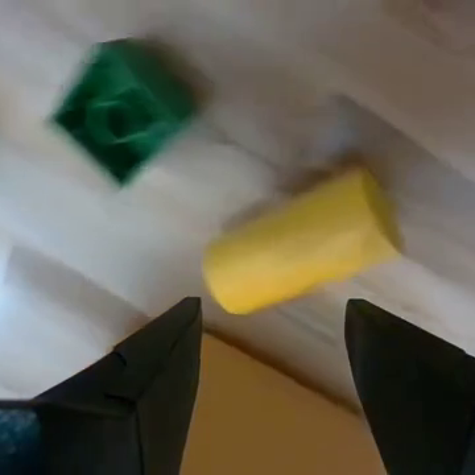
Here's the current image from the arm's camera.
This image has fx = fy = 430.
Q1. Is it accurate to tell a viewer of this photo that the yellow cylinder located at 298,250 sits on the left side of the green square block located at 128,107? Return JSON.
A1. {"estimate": "no"}

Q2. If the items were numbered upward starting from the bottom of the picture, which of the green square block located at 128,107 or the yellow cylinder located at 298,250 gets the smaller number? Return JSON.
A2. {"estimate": "the yellow cylinder"}

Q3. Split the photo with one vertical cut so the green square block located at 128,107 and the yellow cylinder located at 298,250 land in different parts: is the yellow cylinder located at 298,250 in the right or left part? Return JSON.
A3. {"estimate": "right"}

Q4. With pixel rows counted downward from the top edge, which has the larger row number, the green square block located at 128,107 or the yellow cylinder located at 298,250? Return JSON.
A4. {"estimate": "the yellow cylinder"}

